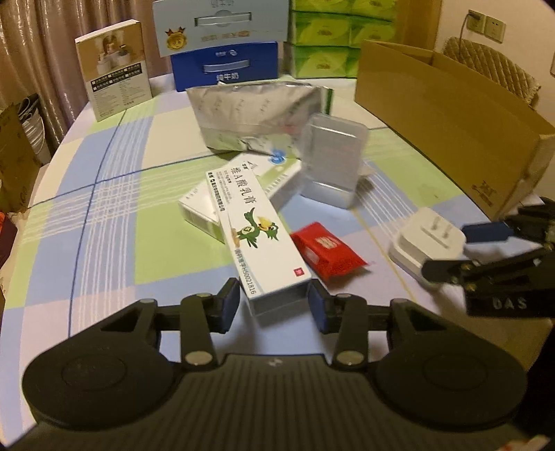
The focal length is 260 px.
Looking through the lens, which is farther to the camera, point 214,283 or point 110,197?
point 110,197

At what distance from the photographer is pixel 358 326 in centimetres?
7.7

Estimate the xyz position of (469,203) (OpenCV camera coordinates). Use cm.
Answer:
(25.3, -2.3, 26.5)

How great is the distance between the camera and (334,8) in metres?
0.405

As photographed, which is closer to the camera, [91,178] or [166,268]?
[166,268]

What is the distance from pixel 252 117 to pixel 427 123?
0.246 meters

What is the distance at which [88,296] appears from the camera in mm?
184

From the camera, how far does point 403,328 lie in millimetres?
72

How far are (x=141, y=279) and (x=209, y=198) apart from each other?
0.096 metres

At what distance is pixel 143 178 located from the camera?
0.959ft

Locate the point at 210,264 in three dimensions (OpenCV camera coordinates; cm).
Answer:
(-5.5, 3.6, 21.4)

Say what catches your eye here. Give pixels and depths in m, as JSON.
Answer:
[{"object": "tablecloth", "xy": [103, 215], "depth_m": 0.252}, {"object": "ointment box", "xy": [255, 230], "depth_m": 0.165}, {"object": "plug", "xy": [425, 243], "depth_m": 0.190}, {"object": "carton", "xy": [451, 117], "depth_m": 0.258}, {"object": "tablet box", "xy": [239, 189], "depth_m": 0.191}, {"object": "foil bag", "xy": [256, 117], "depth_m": 0.254}]

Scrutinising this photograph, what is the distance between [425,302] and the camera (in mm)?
184

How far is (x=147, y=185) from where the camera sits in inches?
11.18

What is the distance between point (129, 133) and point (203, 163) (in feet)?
0.609

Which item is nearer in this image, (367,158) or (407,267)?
(407,267)

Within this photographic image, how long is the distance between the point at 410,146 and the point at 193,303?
0.381 meters

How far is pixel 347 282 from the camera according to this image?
0.658 feet
